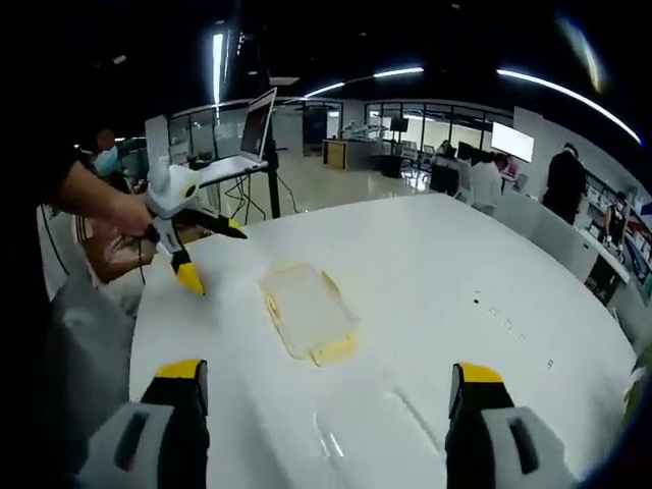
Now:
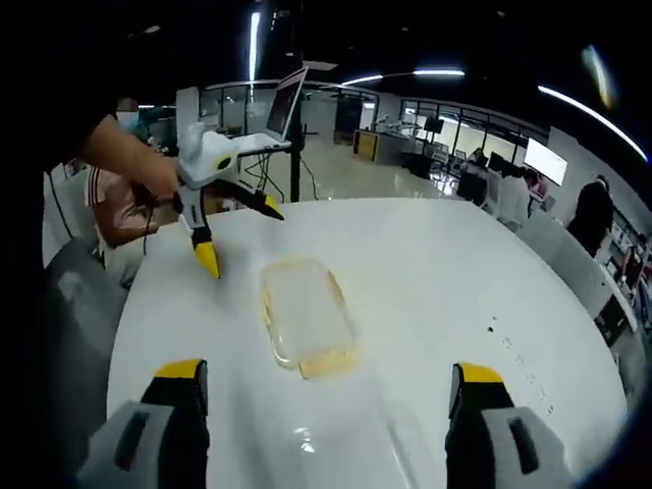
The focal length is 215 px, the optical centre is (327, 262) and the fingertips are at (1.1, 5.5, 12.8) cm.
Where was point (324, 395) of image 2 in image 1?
[336, 379]
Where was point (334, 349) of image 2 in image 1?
[339, 337]
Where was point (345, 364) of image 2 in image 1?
[351, 348]
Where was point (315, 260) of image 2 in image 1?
[308, 264]
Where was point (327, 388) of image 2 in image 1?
[338, 372]
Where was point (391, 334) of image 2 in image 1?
[387, 318]
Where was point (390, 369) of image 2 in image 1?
[391, 347]
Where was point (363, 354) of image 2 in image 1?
[364, 337]
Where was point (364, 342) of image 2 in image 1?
[363, 328]
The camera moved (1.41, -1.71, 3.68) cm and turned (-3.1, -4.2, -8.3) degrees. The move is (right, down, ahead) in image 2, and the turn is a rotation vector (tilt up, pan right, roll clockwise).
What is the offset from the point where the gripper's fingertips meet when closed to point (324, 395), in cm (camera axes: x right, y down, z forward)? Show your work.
Same point in image 1: (336, 379)
Lens distortion: too large to triangulate
Depth by eye: about 19.6 cm
Right of the camera: about -0.3 cm
Down from the camera: about 14.1 cm
Offset = (right, down, depth) - fingertips = (-0.3, 14.1, 19.6) - (1.1, 5.5, 12.8) = (-1.4, 8.6, 6.8) cm
Would closing now pinch that exact spot? no
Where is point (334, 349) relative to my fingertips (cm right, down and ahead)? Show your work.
Same point in image 1: (339, 337)
Lens distortion: too large to triangulate
Depth by eye: about 24.2 cm
Right of the camera: about 0.8 cm
Down from the camera: about 10.5 cm
Offset = (right, down, depth) - fingertips = (0.8, 10.5, 24.2) - (1.1, 5.5, 12.8) = (-0.3, 5.0, 11.4) cm
Would closing now pinch that exact spot? no
